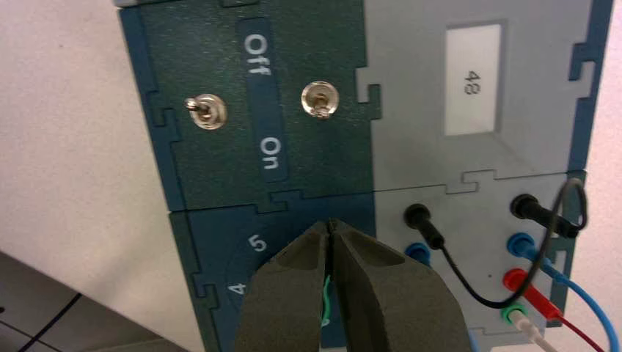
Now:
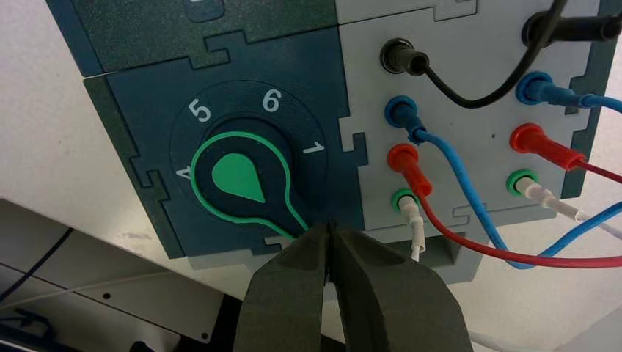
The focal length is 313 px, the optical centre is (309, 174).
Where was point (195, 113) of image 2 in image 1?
[253, 244]
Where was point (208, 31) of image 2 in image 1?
[274, 188]
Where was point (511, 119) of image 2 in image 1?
[504, 264]
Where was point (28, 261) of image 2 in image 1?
[36, 325]
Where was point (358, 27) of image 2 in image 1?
[389, 194]
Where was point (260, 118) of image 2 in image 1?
hidden
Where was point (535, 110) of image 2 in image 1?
[522, 261]
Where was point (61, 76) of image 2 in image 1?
[121, 175]
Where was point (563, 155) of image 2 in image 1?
[545, 305]
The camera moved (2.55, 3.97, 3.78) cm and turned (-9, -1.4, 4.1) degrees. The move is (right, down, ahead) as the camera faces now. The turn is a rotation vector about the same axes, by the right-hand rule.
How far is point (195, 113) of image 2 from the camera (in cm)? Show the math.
Same point in image 1: (253, 244)
Lens distortion: small
Without the rotation = (253, 244) rotated by (9, 1.4, -4.1) degrees = (265, 197)
Disparity in y = 197 − 113 = 84 px
Pixels from centre = 197 − 174 = 23 px
Depth = (focal length × move down − pixels from centre × move ahead) ÷ disparity = (313 × 3.97 − 23 × 3.78) ÷ 84 = (1242.61 − 86.94) ÷ 84 = 1155.67 ÷ 84 = 13.8 cm
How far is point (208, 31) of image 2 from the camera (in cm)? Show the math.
Same point in image 1: (274, 188)
Lens distortion: small
Without the rotation = (274, 188) rotated by (9, 1.4, -4.1) degrees = (281, 141)
Disparity in y = 141 − 31 = 110 px
Pixels from centre = 141 − 174 = -33 px
Depth = (focal length × move down − pixels from centre × move ahead) ÷ disparity = (313 × 3.97 − (-33) × 3.78) ÷ 110 = (1242.61 − (-124.74)) ÷ 110 = 1367.35 ÷ 110 = 12.4 cm
